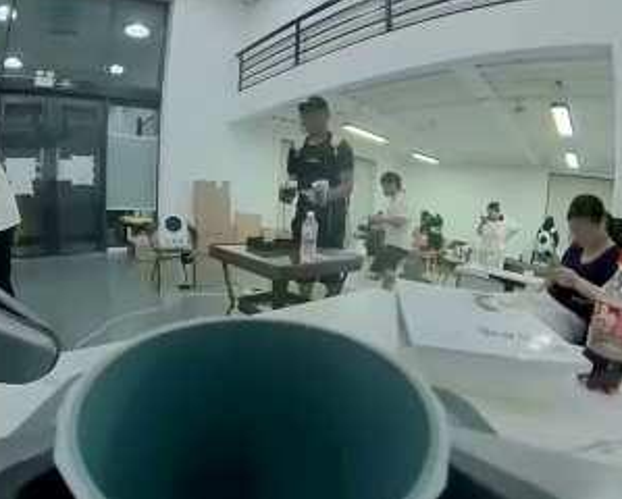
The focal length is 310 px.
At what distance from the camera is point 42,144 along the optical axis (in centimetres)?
362.9

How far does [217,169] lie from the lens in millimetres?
5478

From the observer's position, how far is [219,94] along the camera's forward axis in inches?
206.84

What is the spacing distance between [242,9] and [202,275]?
5.206m

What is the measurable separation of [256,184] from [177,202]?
5.470 feet

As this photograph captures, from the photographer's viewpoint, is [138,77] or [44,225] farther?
[138,77]

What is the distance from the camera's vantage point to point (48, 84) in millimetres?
3519

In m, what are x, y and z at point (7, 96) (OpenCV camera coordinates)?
(-4.336, -2.447, 3.120)

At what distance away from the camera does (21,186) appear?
3492 millimetres

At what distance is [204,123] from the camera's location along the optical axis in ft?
16.963

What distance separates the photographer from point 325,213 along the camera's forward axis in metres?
1.857

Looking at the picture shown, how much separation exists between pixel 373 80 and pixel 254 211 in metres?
3.528

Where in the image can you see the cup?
[250, 445]

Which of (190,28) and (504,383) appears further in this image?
(190,28)

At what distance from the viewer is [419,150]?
6082mm

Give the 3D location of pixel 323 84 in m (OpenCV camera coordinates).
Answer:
(0.209, -2.105, 3.850)

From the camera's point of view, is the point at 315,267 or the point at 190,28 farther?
the point at 190,28

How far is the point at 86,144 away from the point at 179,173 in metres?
1.629
